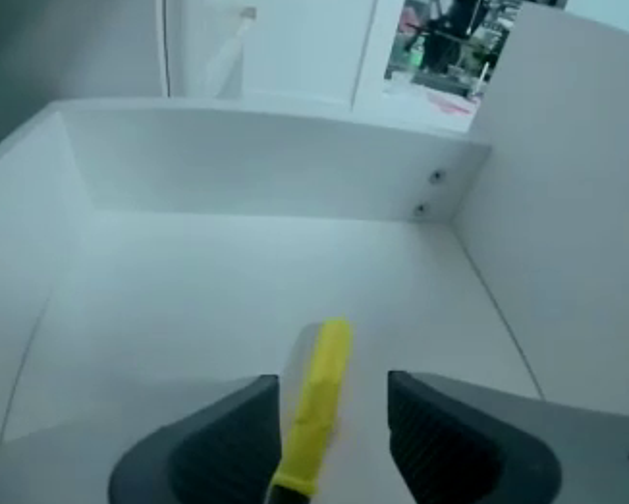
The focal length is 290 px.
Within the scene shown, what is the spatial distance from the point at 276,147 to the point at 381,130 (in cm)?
6.4

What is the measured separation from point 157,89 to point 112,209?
8.7 centimetres

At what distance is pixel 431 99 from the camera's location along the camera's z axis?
111.3 cm

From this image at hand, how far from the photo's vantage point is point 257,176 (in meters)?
0.181

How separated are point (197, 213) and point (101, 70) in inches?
4.53

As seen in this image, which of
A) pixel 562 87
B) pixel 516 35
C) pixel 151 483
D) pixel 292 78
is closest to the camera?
pixel 151 483

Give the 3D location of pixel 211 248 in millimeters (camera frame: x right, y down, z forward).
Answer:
(-65, -2, 179)

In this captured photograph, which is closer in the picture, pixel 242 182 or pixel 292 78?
pixel 242 182

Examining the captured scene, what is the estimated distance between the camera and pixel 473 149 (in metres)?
0.181

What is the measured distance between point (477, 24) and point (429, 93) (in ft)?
1.540

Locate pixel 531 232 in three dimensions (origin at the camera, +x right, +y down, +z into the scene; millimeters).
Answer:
(132, -11, 151)

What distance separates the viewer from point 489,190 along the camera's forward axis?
0.187 metres

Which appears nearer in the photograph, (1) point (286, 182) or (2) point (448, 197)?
(1) point (286, 182)

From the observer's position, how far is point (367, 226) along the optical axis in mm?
214

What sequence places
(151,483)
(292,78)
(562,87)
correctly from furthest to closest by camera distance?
(292,78) > (562,87) > (151,483)

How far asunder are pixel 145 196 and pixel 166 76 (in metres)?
0.079

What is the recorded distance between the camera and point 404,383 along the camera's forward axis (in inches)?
3.37

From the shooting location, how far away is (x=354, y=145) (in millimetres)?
172

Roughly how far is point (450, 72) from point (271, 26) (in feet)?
3.118

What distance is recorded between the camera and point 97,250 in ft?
0.534

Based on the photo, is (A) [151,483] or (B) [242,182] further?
(B) [242,182]

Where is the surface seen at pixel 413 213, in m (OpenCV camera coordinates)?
(0.078, -0.030, 0.218)

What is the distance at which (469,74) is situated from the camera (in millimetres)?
1237
